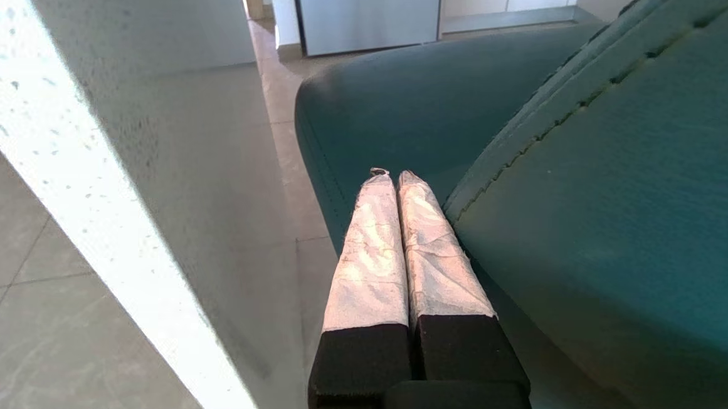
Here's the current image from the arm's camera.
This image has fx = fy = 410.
The camera sees the point at [278, 28] at a depth of 1.8 metres.
The camera sees the point at [458, 19] at a depth of 2.0 metres.
The camera sees the point at [137, 387] at a depth of 0.8 metres.
